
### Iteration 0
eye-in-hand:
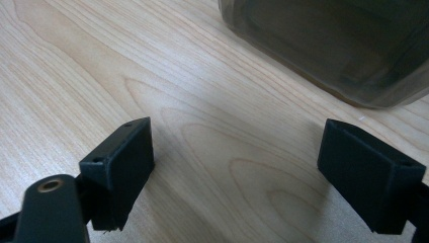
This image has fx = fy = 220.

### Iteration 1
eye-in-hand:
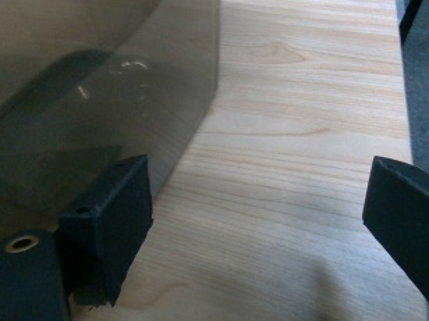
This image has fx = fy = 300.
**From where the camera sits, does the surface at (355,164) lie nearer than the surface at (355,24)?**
yep

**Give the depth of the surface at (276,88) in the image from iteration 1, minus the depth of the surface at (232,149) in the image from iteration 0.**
8.0 centimetres

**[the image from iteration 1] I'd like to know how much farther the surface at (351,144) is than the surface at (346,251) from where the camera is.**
approximately 3.3 centimetres

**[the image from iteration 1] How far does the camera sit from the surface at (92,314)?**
approximately 11.6 centimetres

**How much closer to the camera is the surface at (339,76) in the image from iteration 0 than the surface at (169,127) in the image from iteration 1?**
3.5 centimetres

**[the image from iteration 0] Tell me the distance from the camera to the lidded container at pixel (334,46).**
approximately 10.1 centimetres

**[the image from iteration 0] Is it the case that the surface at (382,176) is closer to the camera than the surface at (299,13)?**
yep

